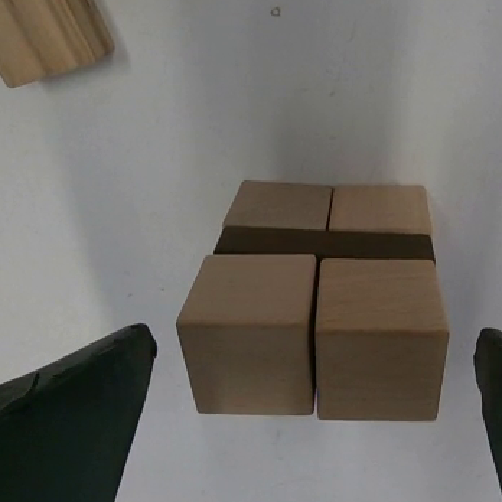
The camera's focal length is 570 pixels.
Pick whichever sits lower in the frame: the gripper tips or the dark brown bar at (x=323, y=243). the gripper tips
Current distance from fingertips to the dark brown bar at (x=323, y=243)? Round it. 1 inch
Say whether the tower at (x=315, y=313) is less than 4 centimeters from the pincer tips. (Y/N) Y
